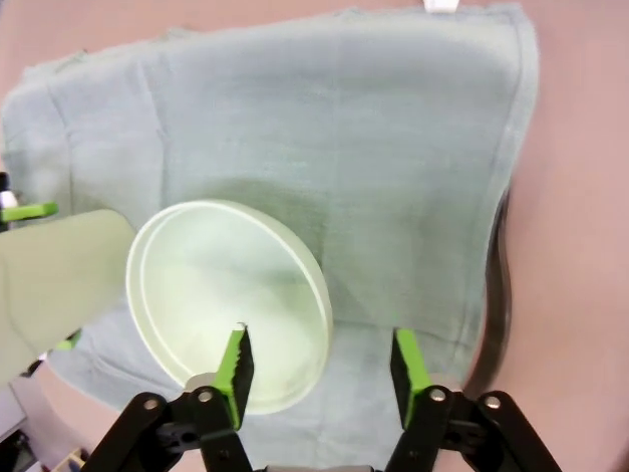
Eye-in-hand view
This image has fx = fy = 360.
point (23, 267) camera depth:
6 in
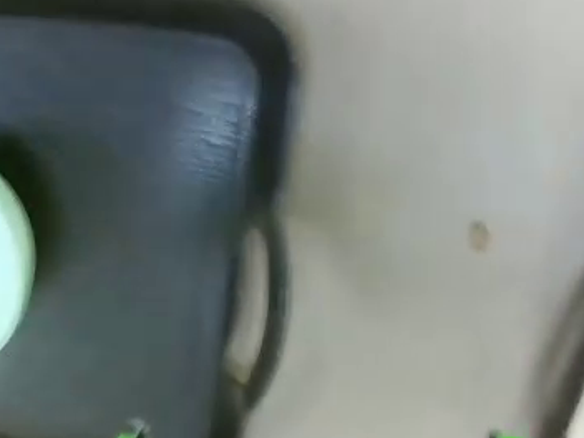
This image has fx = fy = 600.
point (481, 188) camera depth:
11 in
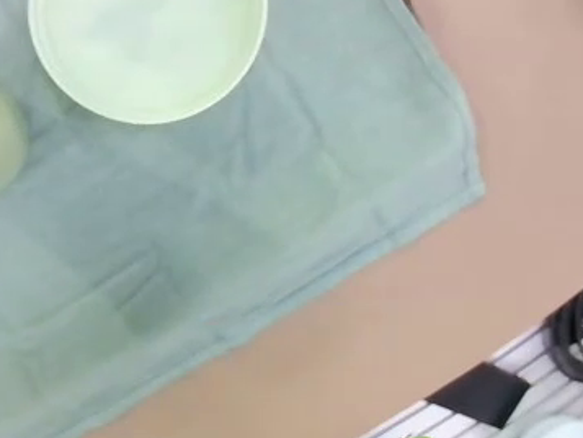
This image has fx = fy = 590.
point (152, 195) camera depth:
13 in
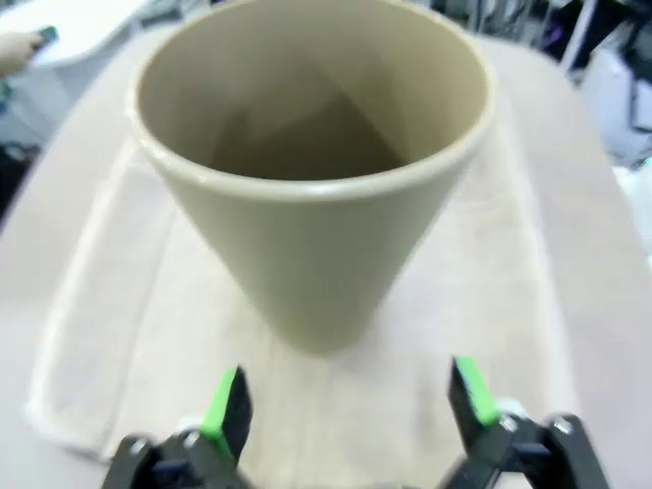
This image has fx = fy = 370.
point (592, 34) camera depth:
51 in
